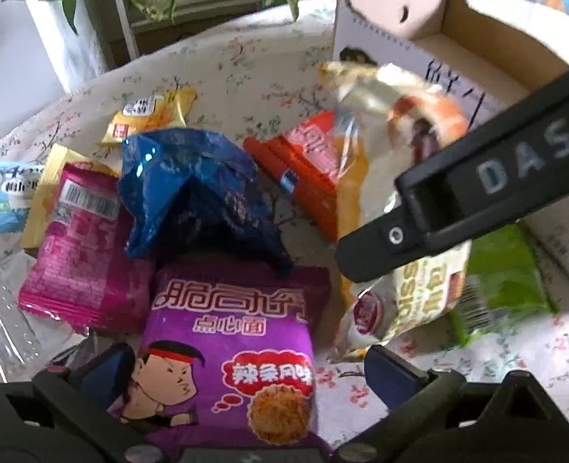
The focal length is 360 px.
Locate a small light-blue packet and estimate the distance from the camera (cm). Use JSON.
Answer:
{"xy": [11, 198], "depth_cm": 17.2}

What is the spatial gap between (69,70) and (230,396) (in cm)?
36.4

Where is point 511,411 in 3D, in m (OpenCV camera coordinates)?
(0.058, 0.043, 0.069)

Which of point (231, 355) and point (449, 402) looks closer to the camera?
point (449, 402)

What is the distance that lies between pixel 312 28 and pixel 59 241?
1.165 feet

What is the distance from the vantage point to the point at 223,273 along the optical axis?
163 mm

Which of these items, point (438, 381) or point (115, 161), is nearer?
point (438, 381)

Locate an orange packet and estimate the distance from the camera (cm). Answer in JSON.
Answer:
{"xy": [303, 166], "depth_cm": 19.4}

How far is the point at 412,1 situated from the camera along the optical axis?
0.285 meters

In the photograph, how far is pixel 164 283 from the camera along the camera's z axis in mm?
156

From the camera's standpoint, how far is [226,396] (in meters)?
0.111

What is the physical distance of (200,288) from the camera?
0.153 meters

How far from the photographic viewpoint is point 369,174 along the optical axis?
13.9cm

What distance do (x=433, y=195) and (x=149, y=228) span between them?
12.6cm

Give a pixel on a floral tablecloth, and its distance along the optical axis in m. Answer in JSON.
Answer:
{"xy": [255, 61], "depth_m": 0.320}

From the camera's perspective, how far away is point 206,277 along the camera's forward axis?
159 millimetres

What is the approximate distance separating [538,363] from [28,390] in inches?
9.55

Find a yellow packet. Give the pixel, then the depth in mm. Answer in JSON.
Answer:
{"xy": [152, 114], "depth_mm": 252}

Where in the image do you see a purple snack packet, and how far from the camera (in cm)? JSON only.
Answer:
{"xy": [229, 348], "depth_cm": 12.8}

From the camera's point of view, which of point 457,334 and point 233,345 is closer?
point 233,345

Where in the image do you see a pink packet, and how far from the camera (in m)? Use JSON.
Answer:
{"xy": [78, 245], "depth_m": 0.149}

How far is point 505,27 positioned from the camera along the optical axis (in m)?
0.287

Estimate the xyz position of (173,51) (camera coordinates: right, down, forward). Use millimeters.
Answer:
(-112, -194, 341)
